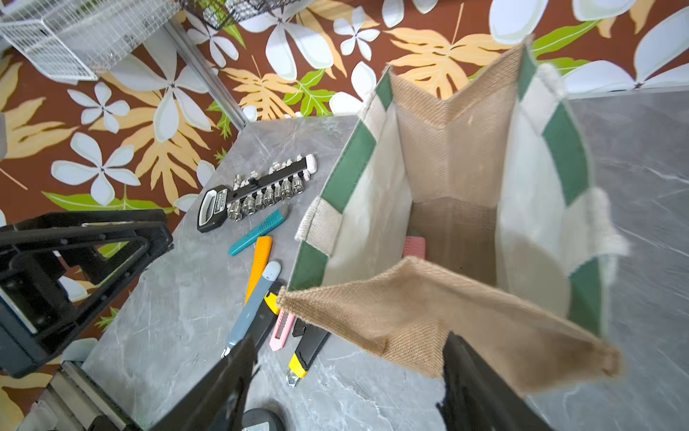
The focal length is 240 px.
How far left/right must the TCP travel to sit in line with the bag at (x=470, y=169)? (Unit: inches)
Right by 6.6 in.
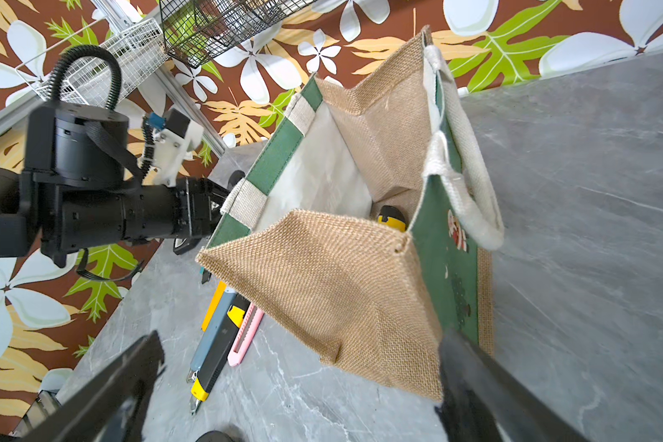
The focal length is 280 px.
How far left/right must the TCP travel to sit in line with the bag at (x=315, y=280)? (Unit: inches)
Right by 0.7 in.
